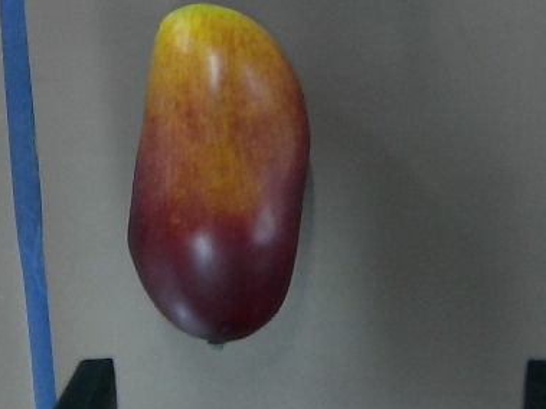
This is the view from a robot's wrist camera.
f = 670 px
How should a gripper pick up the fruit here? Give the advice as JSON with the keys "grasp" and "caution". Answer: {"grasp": "close the fingers on opposite sides across its narrower direction, near the middle", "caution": "use gentle, even force, since the surface is smooth and rounded and could slip or bruise"}
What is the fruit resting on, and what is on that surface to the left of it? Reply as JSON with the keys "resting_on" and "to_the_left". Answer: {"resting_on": "plain grey surface", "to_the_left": "strip of blue tape"}
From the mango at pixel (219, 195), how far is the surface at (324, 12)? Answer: about 3.5 in
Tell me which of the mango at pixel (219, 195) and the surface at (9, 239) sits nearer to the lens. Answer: the mango at pixel (219, 195)
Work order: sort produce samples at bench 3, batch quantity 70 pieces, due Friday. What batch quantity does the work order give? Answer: 70 pieces
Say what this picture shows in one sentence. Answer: A red and yellow mango, possibly artificial, lies on a plain grey surface beside a strip of blue tape, with dark gripper tips at the bottom corners.
